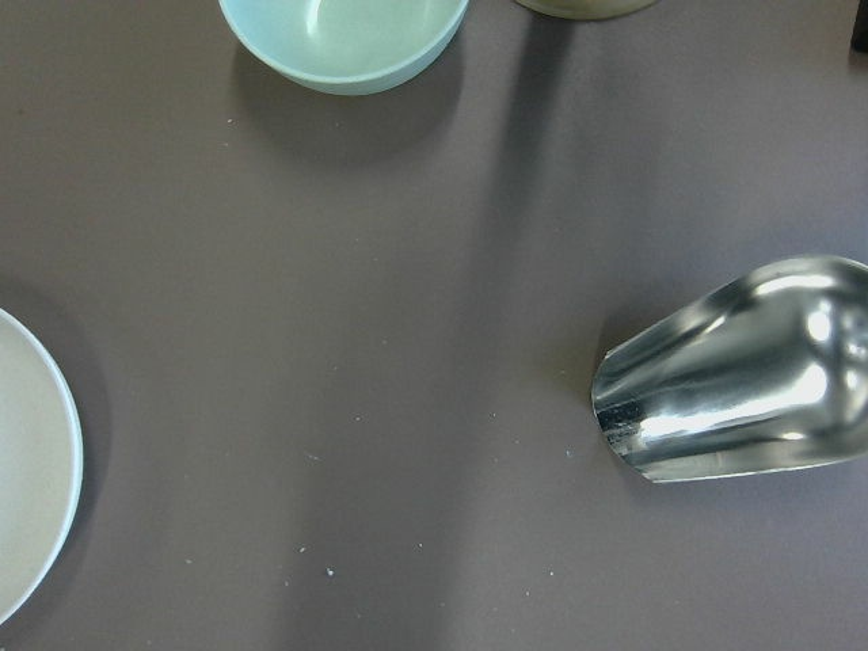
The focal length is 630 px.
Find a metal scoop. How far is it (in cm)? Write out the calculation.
Position in the image: (741, 373)
Edge pixels: (723, 286), (746, 474)
Size in pixels = sqrt((746 - 723)**2 + (474 - 286)**2) = 189 px
Real size ~ 9.9 cm
Distance from the camera = focal length * real size / size in pixels = 630 * 9.9 / 189 = 33.0 cm
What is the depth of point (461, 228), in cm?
35.5
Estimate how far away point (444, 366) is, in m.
0.348
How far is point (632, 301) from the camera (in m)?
0.344
